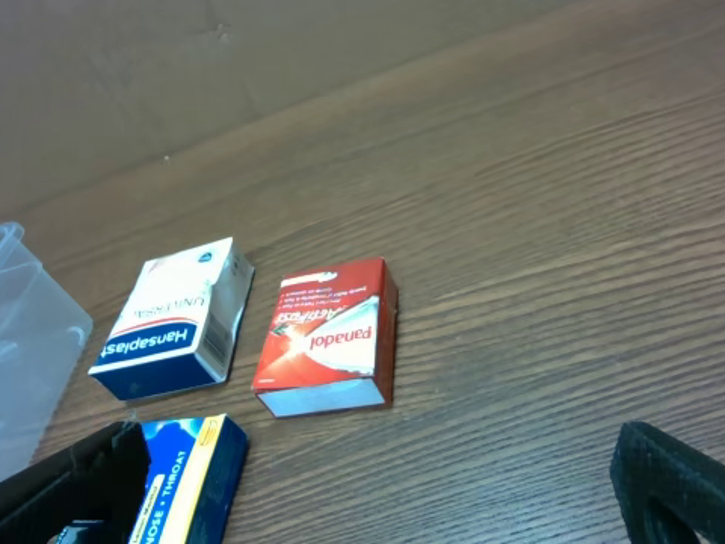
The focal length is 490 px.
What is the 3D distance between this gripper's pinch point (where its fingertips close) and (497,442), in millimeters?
154

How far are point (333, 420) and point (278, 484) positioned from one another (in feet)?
0.137

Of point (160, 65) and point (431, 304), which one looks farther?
point (160, 65)

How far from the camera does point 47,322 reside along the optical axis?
358 mm

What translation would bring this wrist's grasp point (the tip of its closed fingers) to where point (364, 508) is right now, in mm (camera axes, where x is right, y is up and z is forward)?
(-1, -76, 133)

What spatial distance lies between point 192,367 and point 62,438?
0.111 m

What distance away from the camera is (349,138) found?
0.491 m

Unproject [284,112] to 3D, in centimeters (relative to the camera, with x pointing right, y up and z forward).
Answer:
(-9.3, 19.1, 58.8)

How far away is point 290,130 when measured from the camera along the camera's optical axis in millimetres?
548

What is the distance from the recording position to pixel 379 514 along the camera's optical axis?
0.224 metres

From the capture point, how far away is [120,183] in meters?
0.602

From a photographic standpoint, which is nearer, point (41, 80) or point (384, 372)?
point (384, 372)

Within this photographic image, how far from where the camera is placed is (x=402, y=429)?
0.250 meters

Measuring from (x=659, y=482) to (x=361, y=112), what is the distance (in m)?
0.490

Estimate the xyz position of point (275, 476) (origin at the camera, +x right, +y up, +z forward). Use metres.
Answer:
(-0.045, -0.106, 0.255)

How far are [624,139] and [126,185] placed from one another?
532 millimetres

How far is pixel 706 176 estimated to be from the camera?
301 millimetres

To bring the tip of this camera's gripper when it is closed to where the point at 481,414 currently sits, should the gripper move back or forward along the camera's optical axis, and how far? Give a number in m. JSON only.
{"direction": "forward", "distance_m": 0.147}

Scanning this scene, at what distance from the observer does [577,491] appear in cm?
20.3

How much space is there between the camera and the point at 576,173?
0.343 metres

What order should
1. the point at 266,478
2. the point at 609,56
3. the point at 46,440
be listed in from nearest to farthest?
1. the point at 266,478
2. the point at 46,440
3. the point at 609,56

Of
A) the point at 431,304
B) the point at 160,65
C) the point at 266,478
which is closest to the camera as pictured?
the point at 266,478

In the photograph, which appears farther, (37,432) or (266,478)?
(37,432)

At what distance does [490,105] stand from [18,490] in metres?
0.454

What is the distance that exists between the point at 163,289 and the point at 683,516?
32.7 cm

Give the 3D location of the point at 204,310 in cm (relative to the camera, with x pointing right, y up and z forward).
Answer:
(-9.9, -2.4, 31.0)

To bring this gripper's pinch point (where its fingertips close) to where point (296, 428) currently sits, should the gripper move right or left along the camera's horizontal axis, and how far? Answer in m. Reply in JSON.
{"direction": "left", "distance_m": 0.038}
